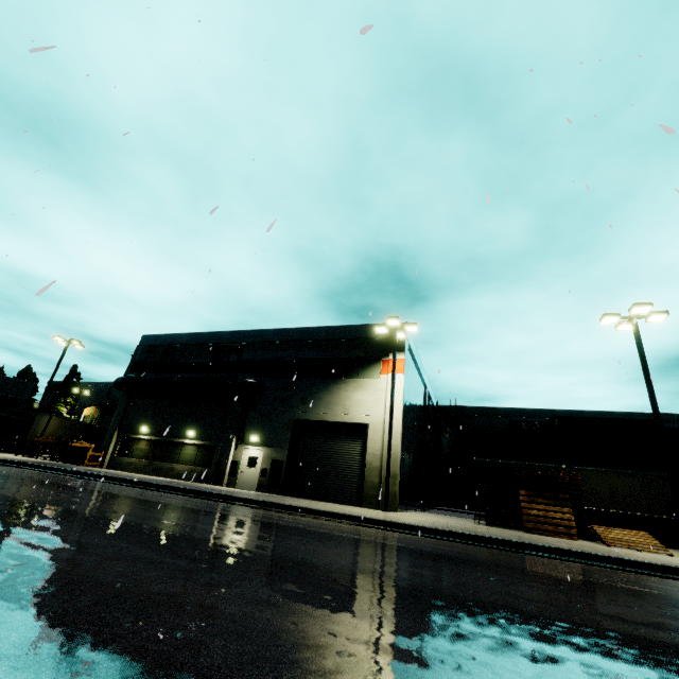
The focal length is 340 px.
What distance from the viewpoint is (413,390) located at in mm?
24828

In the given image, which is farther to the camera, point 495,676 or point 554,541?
point 554,541

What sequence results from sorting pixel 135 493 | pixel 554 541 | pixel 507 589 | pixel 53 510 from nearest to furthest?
pixel 507 589 < pixel 53 510 < pixel 554 541 < pixel 135 493

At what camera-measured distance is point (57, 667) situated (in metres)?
2.16

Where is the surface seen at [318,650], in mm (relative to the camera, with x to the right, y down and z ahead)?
(-171, 2567, 2799)

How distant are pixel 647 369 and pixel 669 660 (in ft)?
50.4

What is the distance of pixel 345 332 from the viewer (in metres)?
22.9

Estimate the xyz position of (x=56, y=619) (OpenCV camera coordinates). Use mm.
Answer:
(-2311, 2285, 2775)

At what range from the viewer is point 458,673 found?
8.95 ft

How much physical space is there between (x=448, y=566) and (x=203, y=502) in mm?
9845

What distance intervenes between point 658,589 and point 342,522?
831cm

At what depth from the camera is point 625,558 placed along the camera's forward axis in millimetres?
9531

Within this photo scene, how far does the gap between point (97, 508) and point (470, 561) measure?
909 cm

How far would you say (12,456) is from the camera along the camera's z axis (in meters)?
25.1

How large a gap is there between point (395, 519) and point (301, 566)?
28.7 ft

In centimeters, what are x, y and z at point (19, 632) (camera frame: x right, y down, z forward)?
(-236, 216, 250)

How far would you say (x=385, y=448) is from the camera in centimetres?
1897

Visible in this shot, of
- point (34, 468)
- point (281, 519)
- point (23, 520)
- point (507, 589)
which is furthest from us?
point (34, 468)

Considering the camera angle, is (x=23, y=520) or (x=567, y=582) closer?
(x=23, y=520)

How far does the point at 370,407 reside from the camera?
20422 mm

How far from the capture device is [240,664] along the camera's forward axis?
8.05 feet

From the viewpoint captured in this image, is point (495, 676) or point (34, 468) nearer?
point (495, 676)

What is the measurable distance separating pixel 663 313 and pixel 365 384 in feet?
48.6
